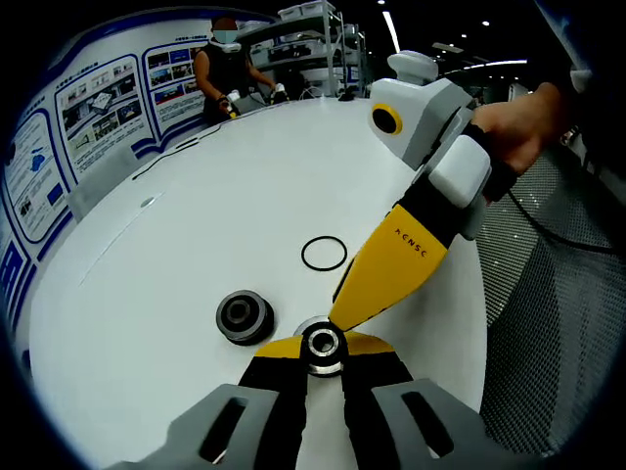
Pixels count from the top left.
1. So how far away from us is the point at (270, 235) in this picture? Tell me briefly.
The point at (270, 235) sits 22.7cm from the camera.
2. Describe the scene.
A white table holds a thin black ring and a dark round part, with a shiny ring-shaped part at the gripper's fingertips. A hand-held device with a yellow tip reaches in from the right. In the background, a masked person stands near wall posters and shelves.
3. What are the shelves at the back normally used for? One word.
Storage
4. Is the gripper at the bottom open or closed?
It is partly closed, with its fingertips around a round metal part.
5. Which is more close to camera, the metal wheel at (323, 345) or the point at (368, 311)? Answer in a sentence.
In the depth comparison of the metal wheel at (323, 345) and the point at (368, 311), the closer one is the point at (368, 311).
